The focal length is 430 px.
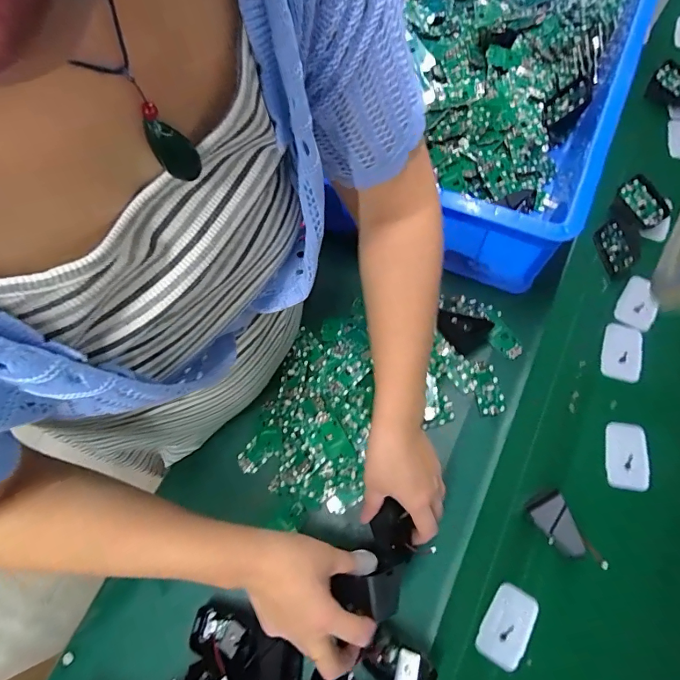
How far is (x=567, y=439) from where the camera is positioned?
51.0 centimetres

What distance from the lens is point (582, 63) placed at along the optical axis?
60.9 centimetres

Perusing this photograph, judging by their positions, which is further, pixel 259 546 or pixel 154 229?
pixel 259 546

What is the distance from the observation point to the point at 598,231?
0.577 m

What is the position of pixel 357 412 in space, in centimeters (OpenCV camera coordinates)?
(2.1, 8.6, 49.7)

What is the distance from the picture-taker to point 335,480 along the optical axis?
1.583ft

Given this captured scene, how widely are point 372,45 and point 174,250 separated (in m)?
0.155

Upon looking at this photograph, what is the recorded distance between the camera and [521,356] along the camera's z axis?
0.520 metres

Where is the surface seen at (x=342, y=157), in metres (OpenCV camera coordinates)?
(0.001, -0.120, 0.281)

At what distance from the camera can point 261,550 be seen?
1.068ft

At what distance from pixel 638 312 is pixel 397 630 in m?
0.477

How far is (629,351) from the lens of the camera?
0.525 meters

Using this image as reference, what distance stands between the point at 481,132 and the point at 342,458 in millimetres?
483

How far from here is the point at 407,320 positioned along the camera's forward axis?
34.9 cm

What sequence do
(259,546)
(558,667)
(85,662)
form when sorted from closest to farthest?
1. (259,546)
2. (85,662)
3. (558,667)

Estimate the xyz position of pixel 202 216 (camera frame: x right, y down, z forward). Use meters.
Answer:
(-0.071, -0.064, 0.222)

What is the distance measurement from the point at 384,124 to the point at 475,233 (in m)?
0.249

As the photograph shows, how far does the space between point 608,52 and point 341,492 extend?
2.291ft

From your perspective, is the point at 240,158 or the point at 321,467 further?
the point at 321,467

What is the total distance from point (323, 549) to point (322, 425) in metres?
0.155

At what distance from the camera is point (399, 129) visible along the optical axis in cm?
27.6

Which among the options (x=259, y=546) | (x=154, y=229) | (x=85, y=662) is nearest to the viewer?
(x=154, y=229)

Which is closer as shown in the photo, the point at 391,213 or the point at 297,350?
the point at 391,213
